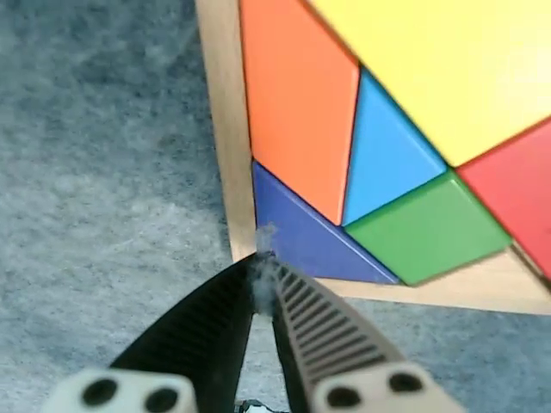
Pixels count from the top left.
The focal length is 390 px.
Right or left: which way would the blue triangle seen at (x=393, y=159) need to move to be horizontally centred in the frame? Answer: left
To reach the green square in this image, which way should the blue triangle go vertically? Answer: down
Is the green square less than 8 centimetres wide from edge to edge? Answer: yes
